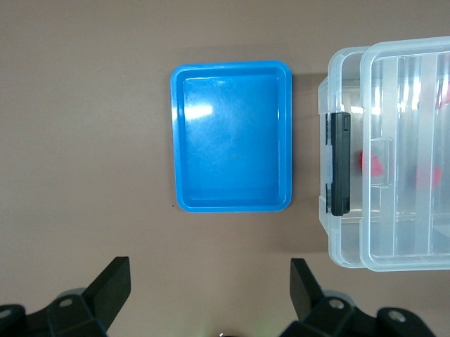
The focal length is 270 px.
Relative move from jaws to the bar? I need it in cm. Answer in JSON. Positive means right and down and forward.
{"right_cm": 20.2, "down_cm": -4.7, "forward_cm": 30.3}
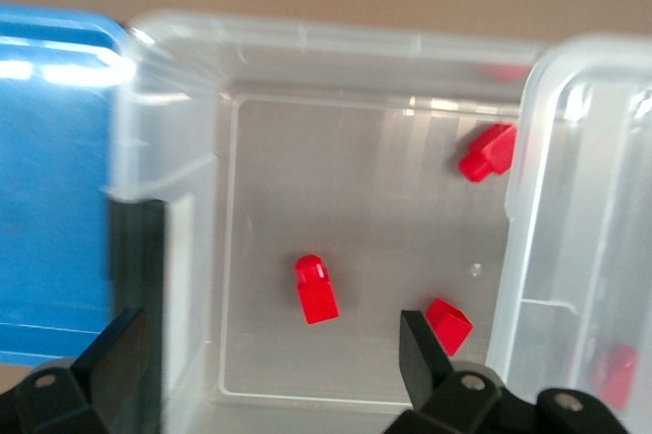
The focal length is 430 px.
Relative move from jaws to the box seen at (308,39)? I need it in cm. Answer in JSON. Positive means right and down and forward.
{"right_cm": 1.5, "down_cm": -12.7, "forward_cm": 7.5}
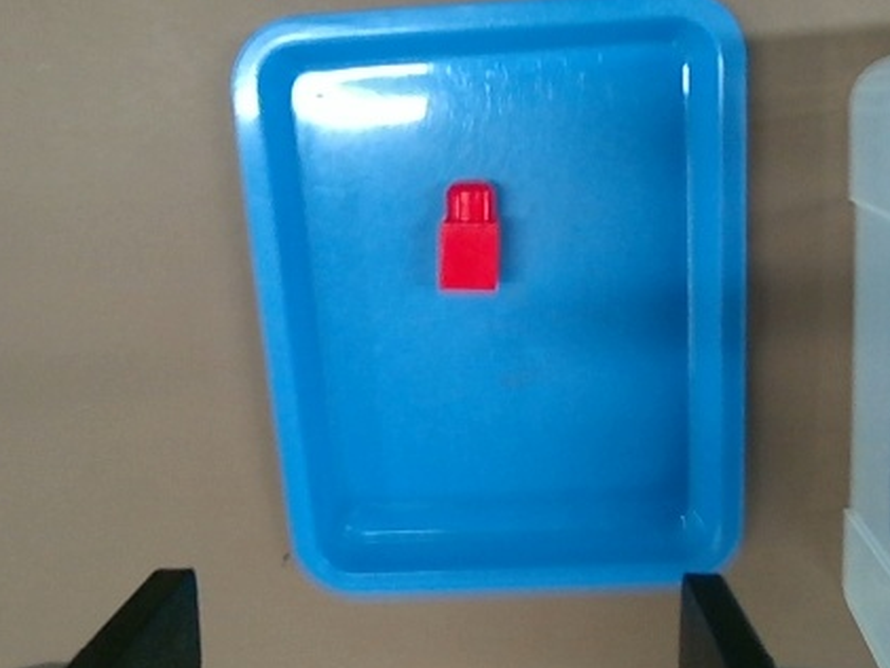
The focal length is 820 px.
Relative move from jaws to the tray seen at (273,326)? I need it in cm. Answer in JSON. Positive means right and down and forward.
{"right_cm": -11.3, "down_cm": -2.7, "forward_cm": 30.2}
